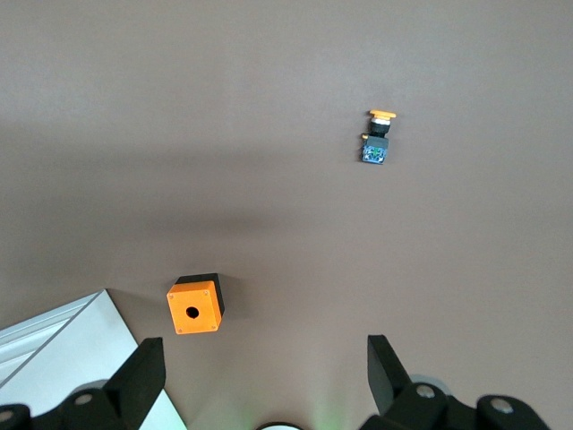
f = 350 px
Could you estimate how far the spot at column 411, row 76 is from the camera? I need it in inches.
About 20.1 inches.
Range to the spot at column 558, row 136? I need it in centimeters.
That's 52.6 centimeters.
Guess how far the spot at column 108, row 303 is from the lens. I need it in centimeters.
61.7 centimeters or so.
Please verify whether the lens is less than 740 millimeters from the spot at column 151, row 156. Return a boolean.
true
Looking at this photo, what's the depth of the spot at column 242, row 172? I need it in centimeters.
56.1 centimeters from the camera.
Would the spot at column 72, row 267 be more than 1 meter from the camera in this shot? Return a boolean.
false
